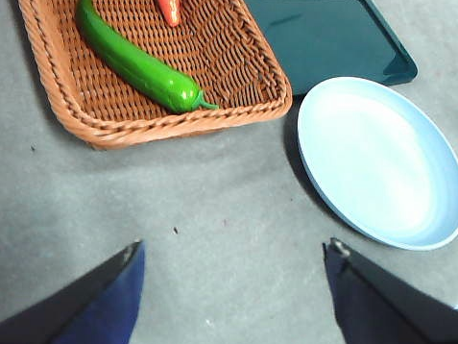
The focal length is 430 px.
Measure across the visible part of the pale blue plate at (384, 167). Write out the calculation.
Actual size ≈ 19.7 cm
Edge pixels: (309, 92), (453, 236)
Size in pixels = √((453 - 309)² + (236 - 92)²) = 204 px
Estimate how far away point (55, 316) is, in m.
0.085
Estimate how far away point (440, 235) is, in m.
0.411
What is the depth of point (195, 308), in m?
0.315
